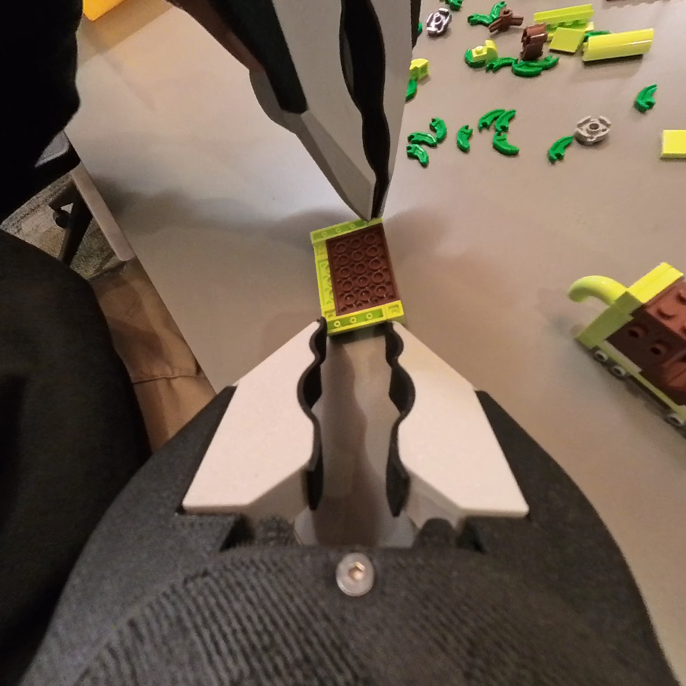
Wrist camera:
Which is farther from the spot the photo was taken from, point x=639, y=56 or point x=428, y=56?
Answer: Point x=428, y=56.
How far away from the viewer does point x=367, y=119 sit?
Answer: 13.9 cm.
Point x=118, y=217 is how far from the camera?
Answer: 24.4 cm.
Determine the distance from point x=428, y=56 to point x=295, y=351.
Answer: 25.0 cm.
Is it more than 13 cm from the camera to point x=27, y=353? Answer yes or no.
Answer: Yes.
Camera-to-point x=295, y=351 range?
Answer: 11.0 cm.
